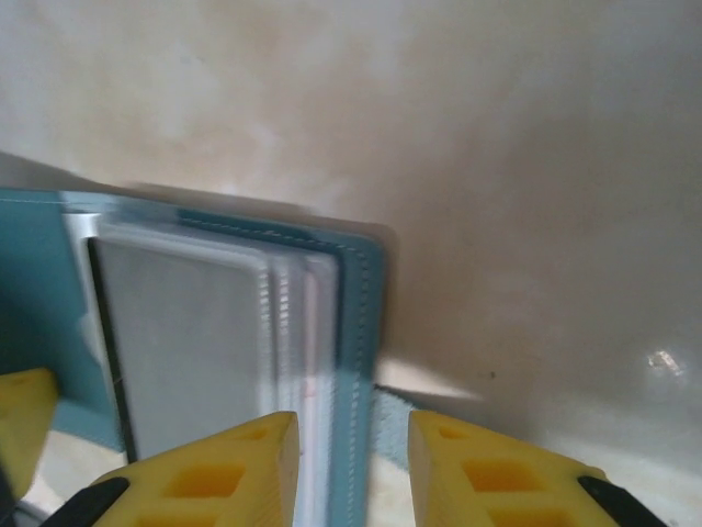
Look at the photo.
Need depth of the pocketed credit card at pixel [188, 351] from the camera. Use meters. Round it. 0.11 m
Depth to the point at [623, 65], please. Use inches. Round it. 3 in
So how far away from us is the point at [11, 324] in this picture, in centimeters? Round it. 16 cm
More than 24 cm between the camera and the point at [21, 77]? No
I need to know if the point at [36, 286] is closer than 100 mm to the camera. No
